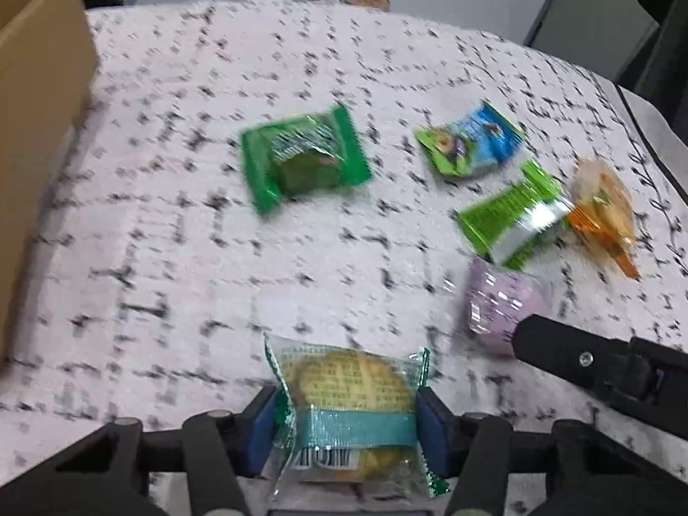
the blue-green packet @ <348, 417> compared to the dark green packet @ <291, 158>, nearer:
The blue-green packet
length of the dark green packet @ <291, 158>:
2 inches
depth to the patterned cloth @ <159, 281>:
7 inches
